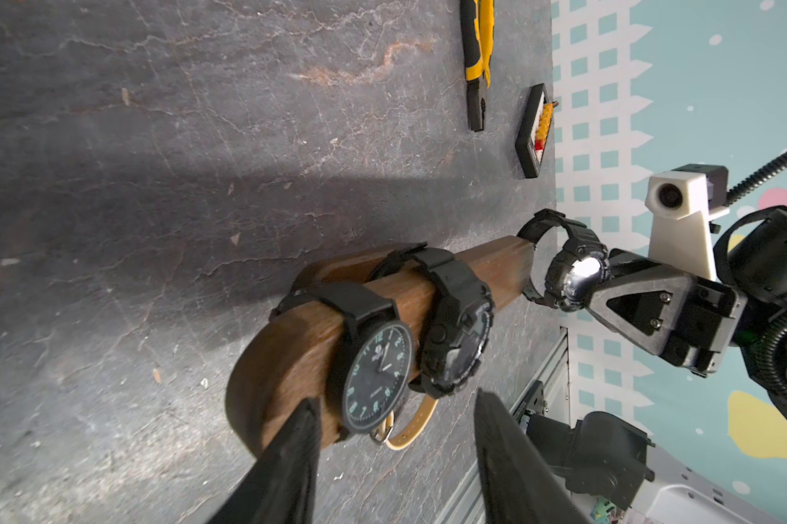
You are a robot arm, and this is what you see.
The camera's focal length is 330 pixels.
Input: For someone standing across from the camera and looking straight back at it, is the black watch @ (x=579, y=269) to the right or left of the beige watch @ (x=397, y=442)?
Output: left
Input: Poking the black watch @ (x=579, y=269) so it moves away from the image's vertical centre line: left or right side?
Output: left
